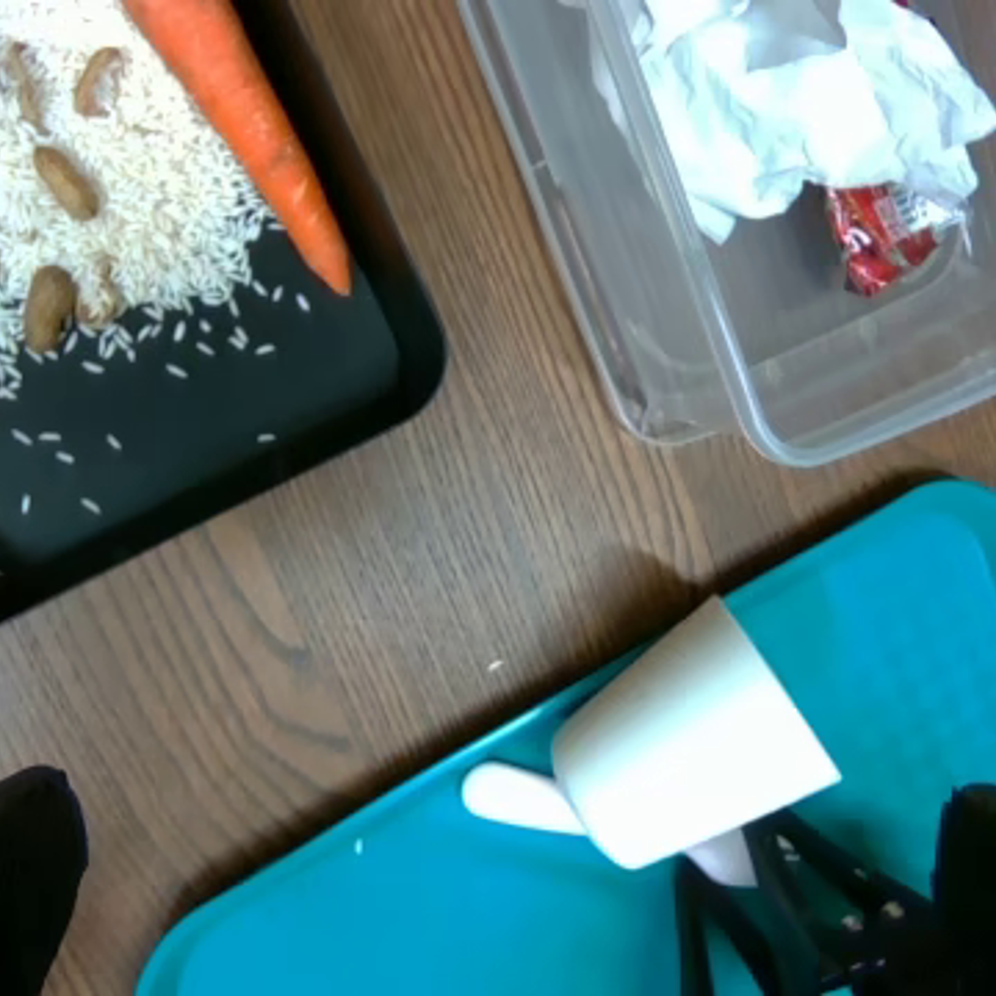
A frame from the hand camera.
**The carrot at (192, 45) — depth, in meters?**
0.271

**In the real world, how wide is the white cup at (690, 756), in meters?**
0.086

**How much distance lies between the black tray at (228, 430) and the white cup at (690, 756), point to point, in meters?**
0.197

**What distance separates the teal tray at (438, 903) from the carrot at (192, 45), in meters?**
0.319

